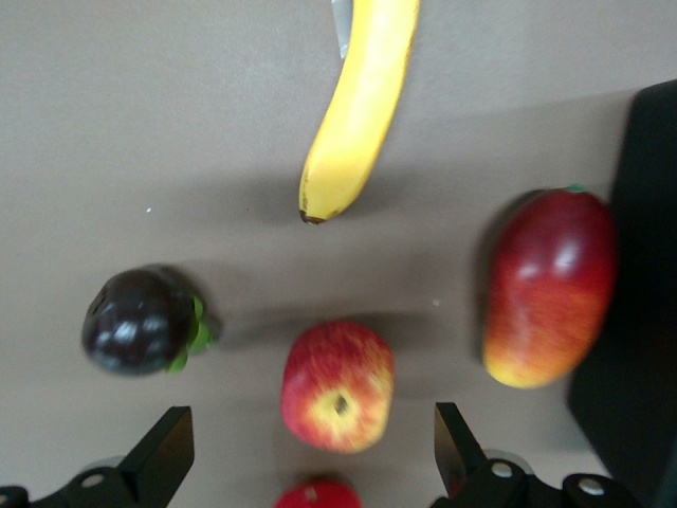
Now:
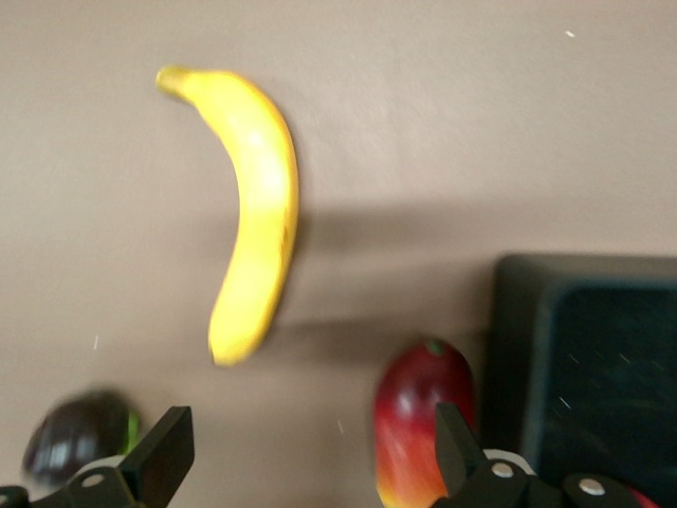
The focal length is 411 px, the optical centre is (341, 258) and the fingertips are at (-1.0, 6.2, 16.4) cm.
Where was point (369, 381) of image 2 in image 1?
[471, 244]
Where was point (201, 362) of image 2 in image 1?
[278, 231]
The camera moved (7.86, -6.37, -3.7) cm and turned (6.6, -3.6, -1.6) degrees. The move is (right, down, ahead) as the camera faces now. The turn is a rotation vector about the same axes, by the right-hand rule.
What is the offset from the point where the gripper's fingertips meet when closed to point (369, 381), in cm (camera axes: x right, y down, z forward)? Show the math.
Match in image 1: (471, 244)
Lens distortion: small
Corrected for the turn = (471, 244) rotated by (-6.6, 3.6, 1.6) degrees = (500, 296)
Disparity in x = 500 - 369 = 131 px
Pixels from centre = 500 - 341 = 159 px
Depth = (focal length * move right - pixels from centre * move ahead) / disparity = (411 * 7.86 - 159 * (-3.7)) / 131 = (3230.46 - (-588.3)) / 131 = 3818.76 / 131 = 29.2 cm
Right of the camera = (x - centre x) * depth / focal length = (369 - 341) * 29.2 / 411 = 2.0 cm
Down from the camera = (y - centre y) * depth / focal length = (381 - 258) * 29.2 / 411 = 8.7 cm
From the fingertips = (right, down, depth) - fingertips = (2.0, 8.7, 29.2) - (-1.0, 6.2, 16.4) = (3.0, 2.5, 12.8) cm
Would the fingertips close on that exact spot? no
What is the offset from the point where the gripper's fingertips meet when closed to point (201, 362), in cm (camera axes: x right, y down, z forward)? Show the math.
Match in image 1: (278, 231)
Lens distortion: small
Corrected for the turn = (278, 231) rotated by (-6.6, 3.6, 1.6) degrees = (304, 277)
Disparity in x = 304 - 201 = 103 px
Pixels from centre = 304 - 341 = -37 px
Depth = (focal length * move right - pixels from centre * move ahead) / disparity = (411 * 7.86 - (-37) * (-3.7)) / 103 = (3230.46 - 136.9) / 103 = 3093.56 / 103 = 30.0 cm
Right of the camera = (x - centre x) * depth / focal length = (201 - 341) * 30.0 / 411 = -10.2 cm
Down from the camera = (y - centre y) * depth / focal length = (362 - 258) * 30.0 / 411 = 7.6 cm
From the fingertips = (right, down, depth) - fingertips = (-10.2, 7.6, 30.0) - (-1.0, 6.2, 16.4) = (-9.2, 1.4, 13.6) cm
Would the fingertips close on that exact spot? no
